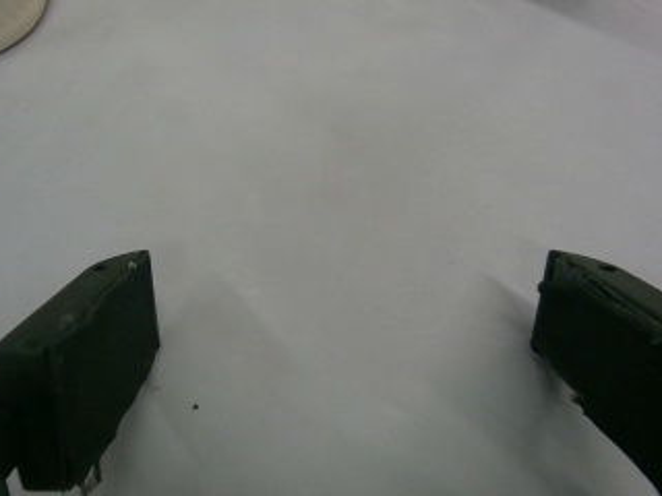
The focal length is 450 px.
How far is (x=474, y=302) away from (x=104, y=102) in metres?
0.12

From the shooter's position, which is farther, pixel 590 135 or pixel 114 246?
pixel 590 135

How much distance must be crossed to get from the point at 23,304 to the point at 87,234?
22 mm

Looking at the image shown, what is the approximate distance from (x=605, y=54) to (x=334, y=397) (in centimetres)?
13.8

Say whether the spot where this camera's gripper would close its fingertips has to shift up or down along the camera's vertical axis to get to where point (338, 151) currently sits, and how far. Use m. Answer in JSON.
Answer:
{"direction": "up", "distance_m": 0.035}

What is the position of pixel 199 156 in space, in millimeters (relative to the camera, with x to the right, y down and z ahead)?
(-37, -26, 122)

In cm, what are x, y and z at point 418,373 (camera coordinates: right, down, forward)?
(1.9, 2.7, 9.9)

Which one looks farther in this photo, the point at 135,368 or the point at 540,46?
the point at 540,46

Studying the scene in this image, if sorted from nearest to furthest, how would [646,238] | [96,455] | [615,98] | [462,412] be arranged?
[96,455]
[462,412]
[646,238]
[615,98]

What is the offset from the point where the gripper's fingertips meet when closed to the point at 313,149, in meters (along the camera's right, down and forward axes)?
(-0.007, -0.036, 0.012)

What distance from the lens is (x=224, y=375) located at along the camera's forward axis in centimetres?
9.6

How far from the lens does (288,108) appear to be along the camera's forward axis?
13.2cm

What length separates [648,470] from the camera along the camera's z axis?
0.07 metres

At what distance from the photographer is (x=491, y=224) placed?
117 millimetres

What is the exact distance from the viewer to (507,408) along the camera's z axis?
96mm

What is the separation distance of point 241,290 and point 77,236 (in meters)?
0.04

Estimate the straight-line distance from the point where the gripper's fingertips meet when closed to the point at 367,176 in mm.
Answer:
30

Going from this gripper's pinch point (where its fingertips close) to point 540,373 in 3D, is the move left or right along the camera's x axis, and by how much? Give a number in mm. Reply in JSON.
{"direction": "right", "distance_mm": 43}

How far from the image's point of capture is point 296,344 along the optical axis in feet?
0.33

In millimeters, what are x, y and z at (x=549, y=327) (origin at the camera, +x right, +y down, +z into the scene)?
(41, 15, 87)

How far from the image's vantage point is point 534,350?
10.2cm

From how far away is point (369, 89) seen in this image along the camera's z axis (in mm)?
137

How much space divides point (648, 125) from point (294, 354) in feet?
0.40

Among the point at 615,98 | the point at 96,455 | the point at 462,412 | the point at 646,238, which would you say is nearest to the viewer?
the point at 96,455

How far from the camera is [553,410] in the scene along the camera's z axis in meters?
0.10

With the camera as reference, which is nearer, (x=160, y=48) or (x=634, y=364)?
(x=634, y=364)

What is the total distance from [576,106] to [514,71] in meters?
0.02
